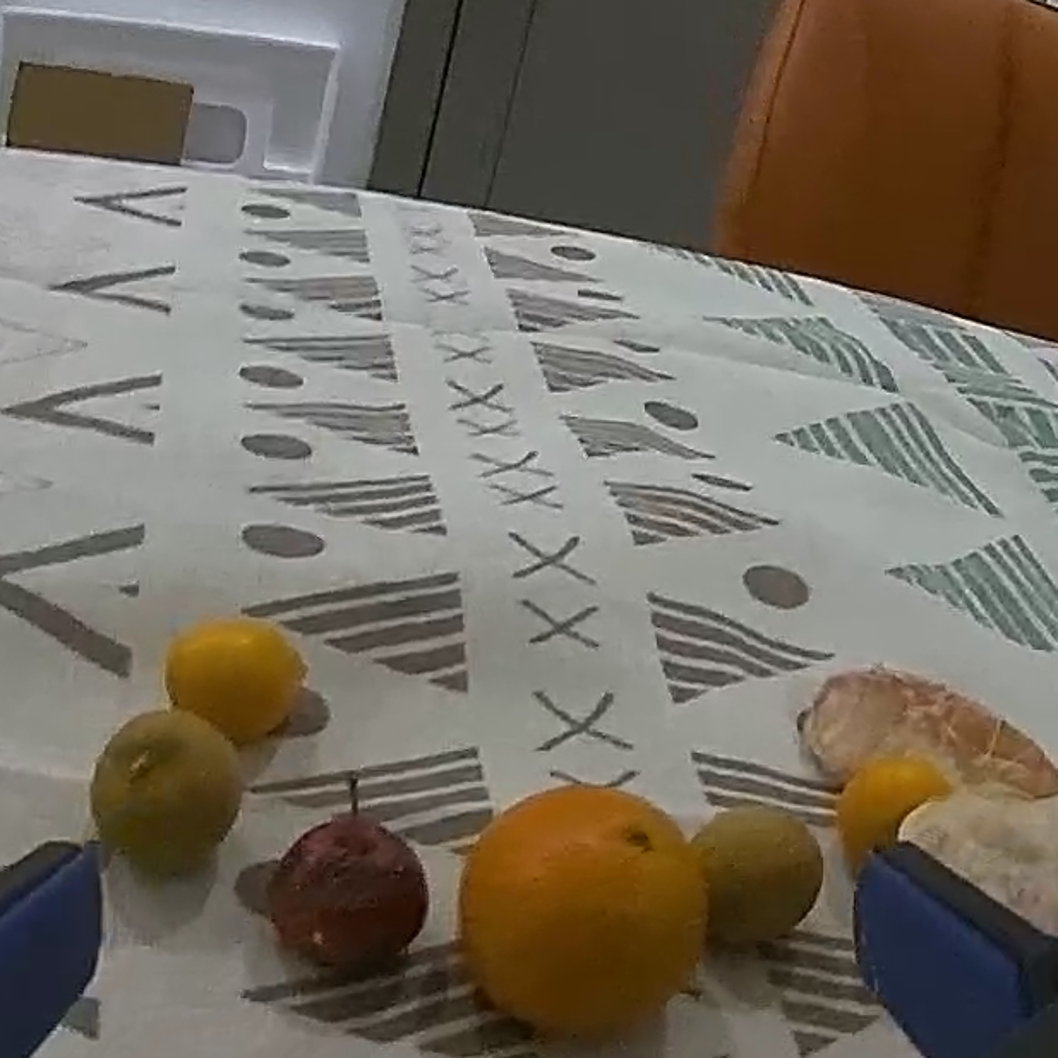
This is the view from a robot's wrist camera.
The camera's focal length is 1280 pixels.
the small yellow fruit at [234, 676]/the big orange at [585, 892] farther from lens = small yellow fruit
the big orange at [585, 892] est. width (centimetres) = 3.9
